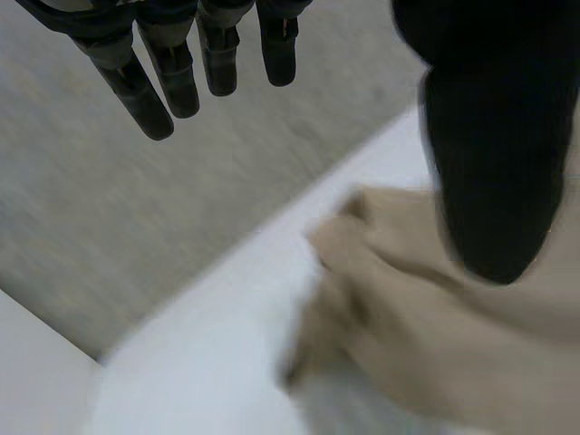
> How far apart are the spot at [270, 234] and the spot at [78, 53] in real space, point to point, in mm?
Roughly 435 millimeters in a straight line.
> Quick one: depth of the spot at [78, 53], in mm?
It's roughly 551 millimeters from the lens.
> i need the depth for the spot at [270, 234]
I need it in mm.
Roughly 695 millimeters.
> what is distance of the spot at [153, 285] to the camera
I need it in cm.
68.8 centimeters or so.
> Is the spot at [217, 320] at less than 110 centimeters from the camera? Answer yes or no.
yes
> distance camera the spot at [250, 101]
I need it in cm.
Maybe 66.2 centimeters.
